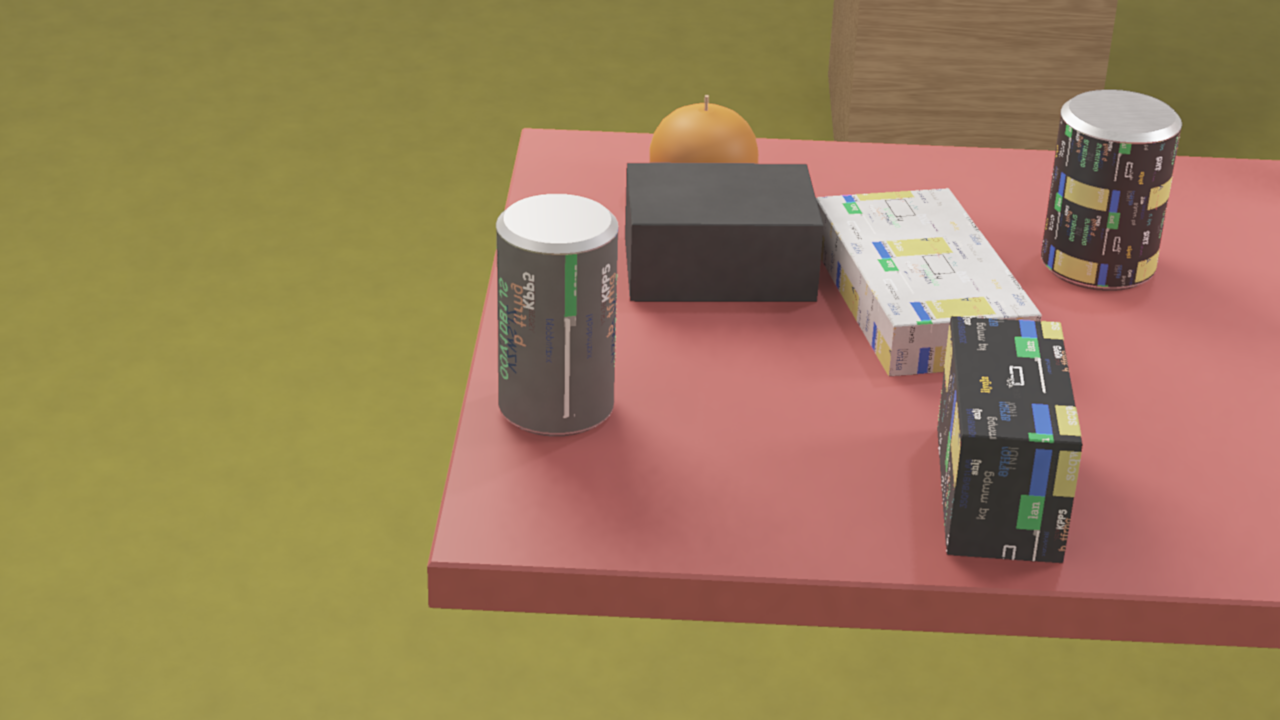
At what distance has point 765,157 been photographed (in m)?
1.477

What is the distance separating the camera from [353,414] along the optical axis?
2.508 meters

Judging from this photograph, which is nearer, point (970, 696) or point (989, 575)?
point (989, 575)

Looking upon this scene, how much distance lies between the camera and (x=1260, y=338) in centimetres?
127.3

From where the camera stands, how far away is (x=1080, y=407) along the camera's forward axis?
119.8 centimetres

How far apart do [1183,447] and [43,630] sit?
1.359 m

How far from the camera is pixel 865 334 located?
4.135 ft

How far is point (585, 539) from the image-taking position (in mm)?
1074

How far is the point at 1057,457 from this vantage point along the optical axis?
1.034 m

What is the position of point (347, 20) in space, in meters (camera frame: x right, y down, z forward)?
(-0.508, -0.589, 3.593)

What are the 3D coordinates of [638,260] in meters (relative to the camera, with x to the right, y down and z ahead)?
(-0.001, -0.061, 1.275)

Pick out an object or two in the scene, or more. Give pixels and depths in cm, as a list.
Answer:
- box (914,273): 125.9 cm

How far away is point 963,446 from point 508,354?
26.0cm

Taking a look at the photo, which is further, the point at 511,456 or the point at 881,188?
the point at 881,188

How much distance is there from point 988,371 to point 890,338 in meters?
0.133

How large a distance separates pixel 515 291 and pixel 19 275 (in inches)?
72.34

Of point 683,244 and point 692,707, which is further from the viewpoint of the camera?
point 692,707

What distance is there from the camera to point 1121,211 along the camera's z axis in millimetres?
1286
